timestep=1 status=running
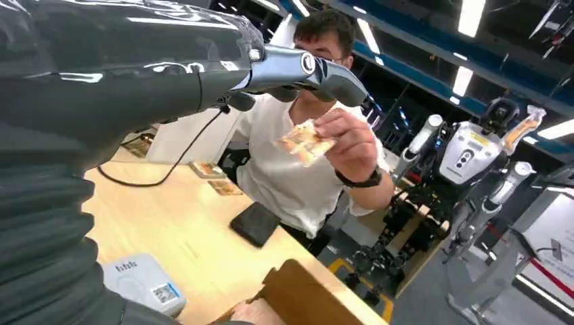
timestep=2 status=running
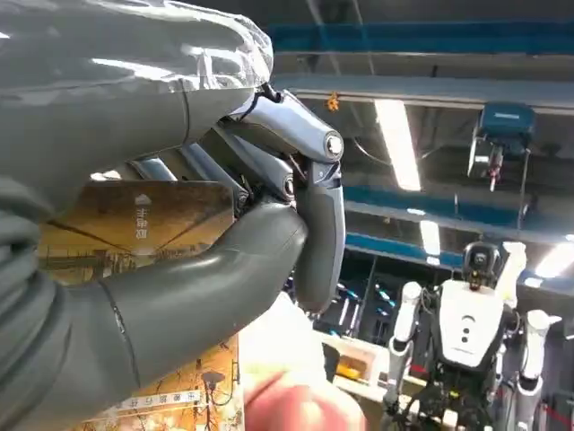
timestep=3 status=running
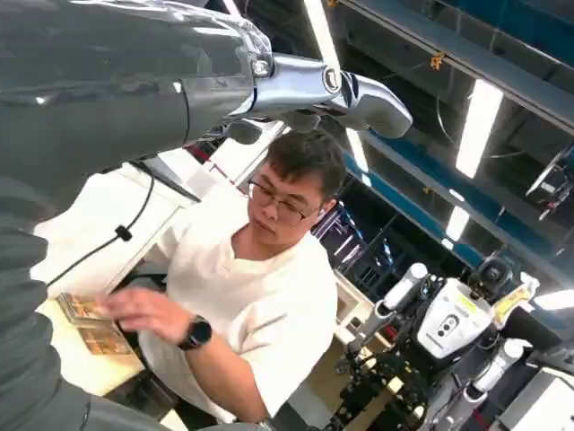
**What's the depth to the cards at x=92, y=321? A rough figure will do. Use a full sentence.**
The distance from the camera to the cards at x=92, y=321 is 2 ft.

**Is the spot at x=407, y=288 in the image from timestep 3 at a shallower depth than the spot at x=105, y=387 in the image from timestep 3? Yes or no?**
no

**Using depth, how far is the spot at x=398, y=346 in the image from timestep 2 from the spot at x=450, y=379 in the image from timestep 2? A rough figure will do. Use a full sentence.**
The estimated distance from the spot at x=450, y=379 in the image from timestep 2 to the spot at x=398, y=346 in the image from timestep 2 is 1 ft.

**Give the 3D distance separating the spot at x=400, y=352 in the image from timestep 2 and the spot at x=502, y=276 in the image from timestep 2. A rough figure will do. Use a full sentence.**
The 3D distance between the spot at x=400, y=352 in the image from timestep 2 and the spot at x=502, y=276 in the image from timestep 2 comes to 2 ft.

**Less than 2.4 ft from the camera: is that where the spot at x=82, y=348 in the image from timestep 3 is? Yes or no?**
yes

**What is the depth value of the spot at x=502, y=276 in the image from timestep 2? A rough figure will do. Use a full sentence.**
The distance between the lens and the spot at x=502, y=276 in the image from timestep 2 is 6 ft.

